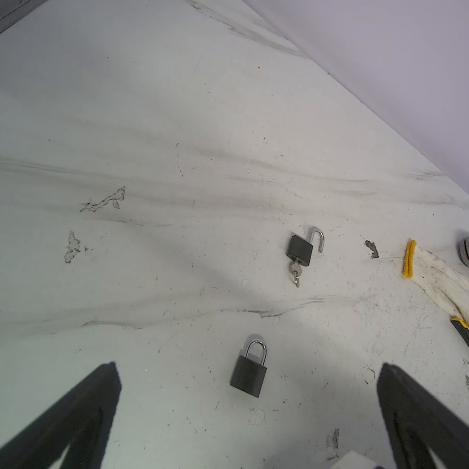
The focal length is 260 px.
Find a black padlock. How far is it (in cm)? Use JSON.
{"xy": [248, 373], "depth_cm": 27.2}
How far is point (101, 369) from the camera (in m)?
0.087
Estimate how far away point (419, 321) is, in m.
0.414
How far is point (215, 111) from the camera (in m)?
0.364
